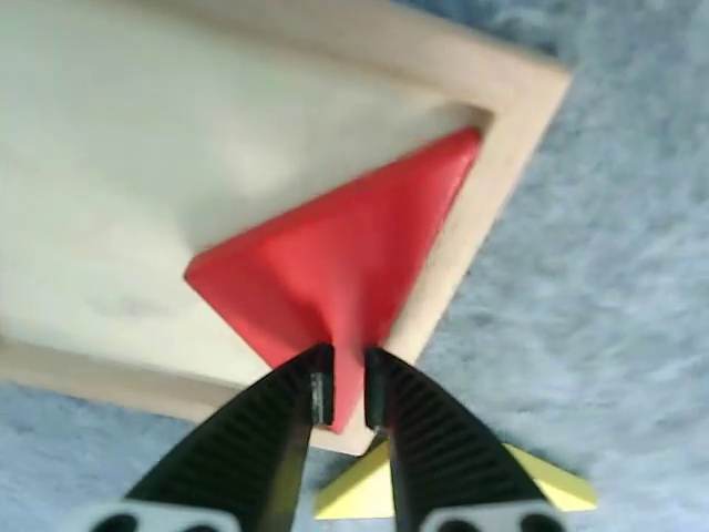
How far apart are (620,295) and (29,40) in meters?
0.13

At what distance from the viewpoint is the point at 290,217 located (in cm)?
10.1

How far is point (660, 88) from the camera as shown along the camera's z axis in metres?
0.09

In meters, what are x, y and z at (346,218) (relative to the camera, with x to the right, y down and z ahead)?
(-0.004, -0.009, 0.097)

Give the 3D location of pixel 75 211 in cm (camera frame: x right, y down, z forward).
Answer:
(-6.3, -1.2, 10.9)

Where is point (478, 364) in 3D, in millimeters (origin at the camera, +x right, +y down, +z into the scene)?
(29, 26, 133)

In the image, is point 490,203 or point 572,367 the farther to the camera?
point 572,367

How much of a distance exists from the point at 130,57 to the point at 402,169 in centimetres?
5.1

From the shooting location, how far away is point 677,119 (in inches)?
3.52

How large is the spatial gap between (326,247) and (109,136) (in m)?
0.05

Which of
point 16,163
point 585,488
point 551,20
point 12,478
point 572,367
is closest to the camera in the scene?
point 551,20

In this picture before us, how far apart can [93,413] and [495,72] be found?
6.21 inches

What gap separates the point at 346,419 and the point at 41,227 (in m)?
0.09

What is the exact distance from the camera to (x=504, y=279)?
0.12 metres

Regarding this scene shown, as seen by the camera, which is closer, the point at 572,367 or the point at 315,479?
the point at 572,367

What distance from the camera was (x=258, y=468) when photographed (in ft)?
0.28

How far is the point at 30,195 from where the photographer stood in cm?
10.7

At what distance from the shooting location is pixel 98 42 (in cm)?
8.6

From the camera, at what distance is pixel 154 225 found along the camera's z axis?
0.11m

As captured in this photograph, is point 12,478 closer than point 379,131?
No

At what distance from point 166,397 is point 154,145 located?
0.243 ft

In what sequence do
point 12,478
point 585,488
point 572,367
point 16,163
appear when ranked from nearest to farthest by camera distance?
1. point 16,163
2. point 572,367
3. point 585,488
4. point 12,478

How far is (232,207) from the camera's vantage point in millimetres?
105
